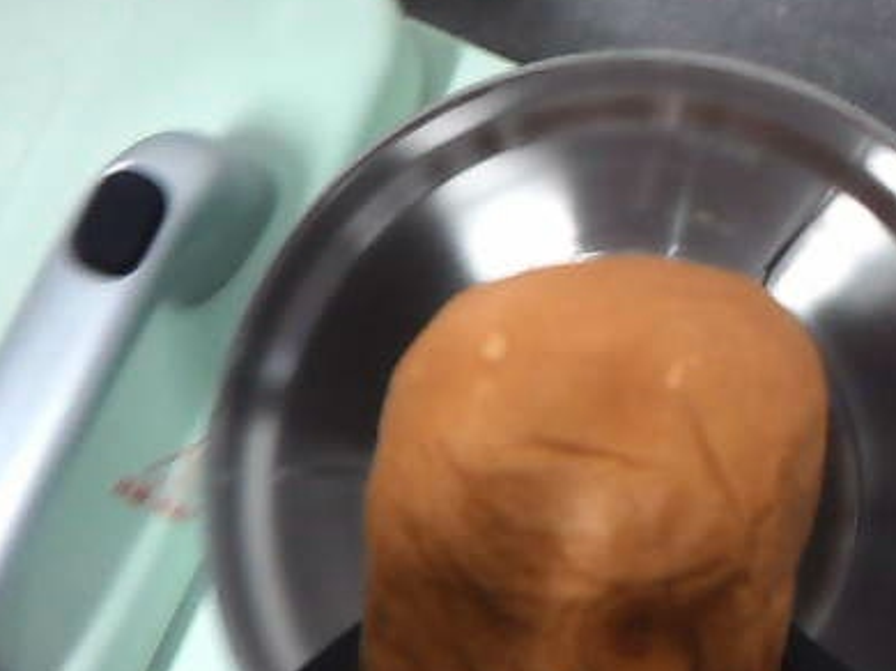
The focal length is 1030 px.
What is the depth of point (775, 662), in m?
0.10
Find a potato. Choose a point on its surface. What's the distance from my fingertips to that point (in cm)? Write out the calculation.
Where the fingertips would meet: pixel (568, 652), depth ≈ 12.3 cm
Potato: pixel (596, 591), depth ≈ 9.0 cm
Ahead = object depth - fingertip depth = 9.0 - 12.3 = -3.3 cm
Right of the fingertips ≈ 0.2 cm
Down from the fingertips ≈ -1.3 cm
Straight-line distance = sqrt(ahead^2 + right^2 + down^2) = sqrt((-3.3)^2 + 0.2^2 + (-1.3)^2) = 3.6 cm
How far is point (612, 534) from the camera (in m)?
0.09
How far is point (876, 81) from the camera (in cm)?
33.6
